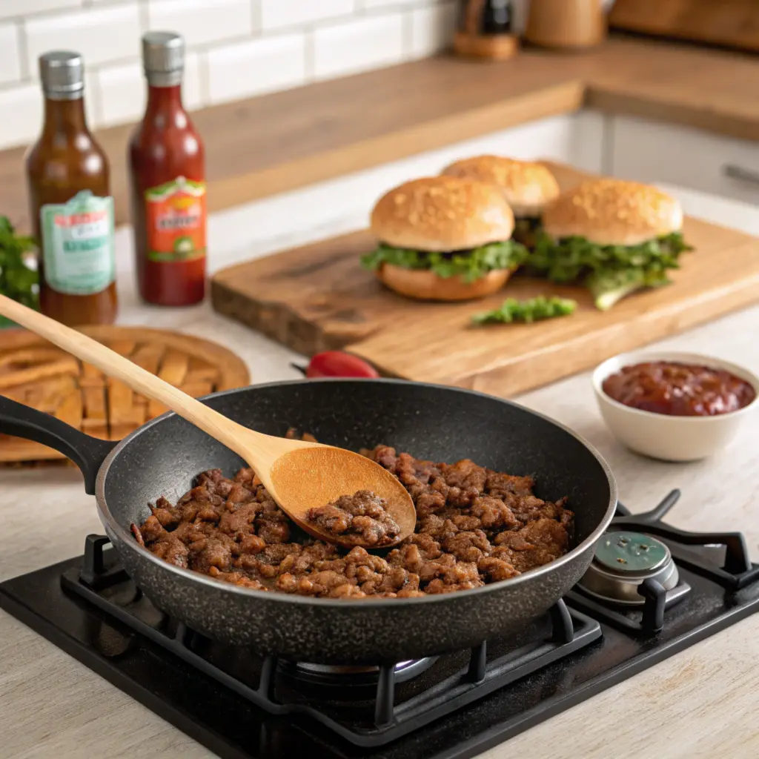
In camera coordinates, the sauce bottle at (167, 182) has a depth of 1.3 m.
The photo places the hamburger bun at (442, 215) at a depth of 1.3 m.
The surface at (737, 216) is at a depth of 1.6 m.
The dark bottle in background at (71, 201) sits 1.2 m from the camera.
